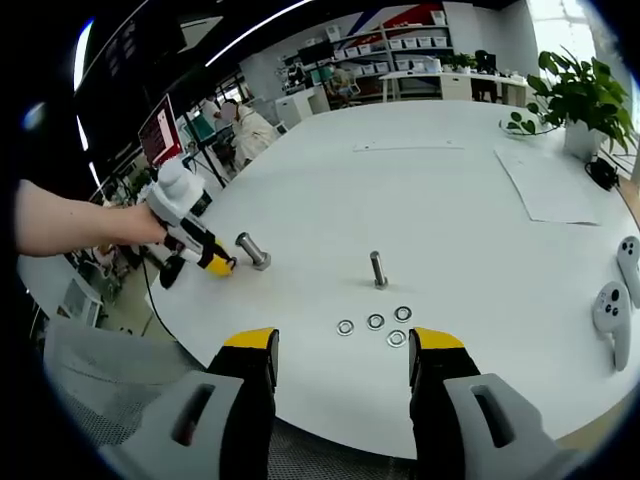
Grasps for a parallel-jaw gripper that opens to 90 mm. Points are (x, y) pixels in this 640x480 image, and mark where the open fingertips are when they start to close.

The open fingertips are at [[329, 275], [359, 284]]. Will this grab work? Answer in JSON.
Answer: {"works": false, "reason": "misses"}

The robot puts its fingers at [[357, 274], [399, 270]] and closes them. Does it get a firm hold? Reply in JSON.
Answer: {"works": true}

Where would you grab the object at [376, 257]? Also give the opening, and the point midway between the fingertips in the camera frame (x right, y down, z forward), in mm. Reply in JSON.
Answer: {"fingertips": [[373, 287], [382, 256]], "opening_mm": 41, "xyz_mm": [48, 36, 231]}

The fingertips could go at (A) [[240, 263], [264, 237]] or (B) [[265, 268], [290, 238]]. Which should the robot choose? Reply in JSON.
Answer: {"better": "A", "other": "misses"}

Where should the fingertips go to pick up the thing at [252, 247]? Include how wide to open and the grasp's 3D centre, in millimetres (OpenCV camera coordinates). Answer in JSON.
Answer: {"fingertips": [[237, 264], [266, 237]], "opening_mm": 62, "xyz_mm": [-129, 18, 308]}

